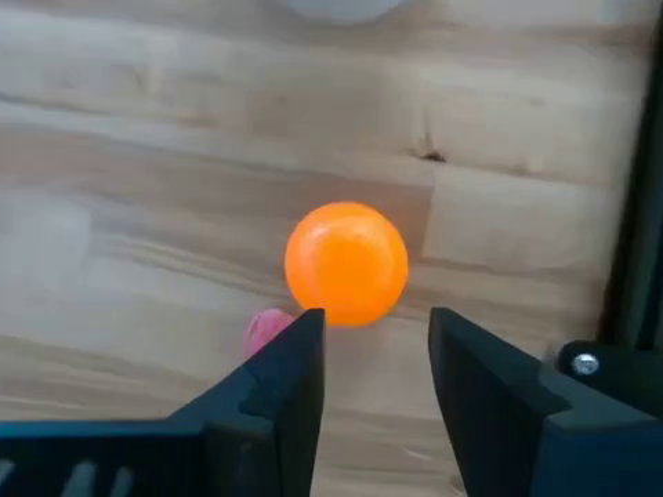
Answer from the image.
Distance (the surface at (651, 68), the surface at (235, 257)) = 21 cm.
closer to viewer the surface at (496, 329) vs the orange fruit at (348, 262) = The orange fruit at (348, 262).
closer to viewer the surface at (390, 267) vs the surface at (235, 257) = The surface at (390, 267).
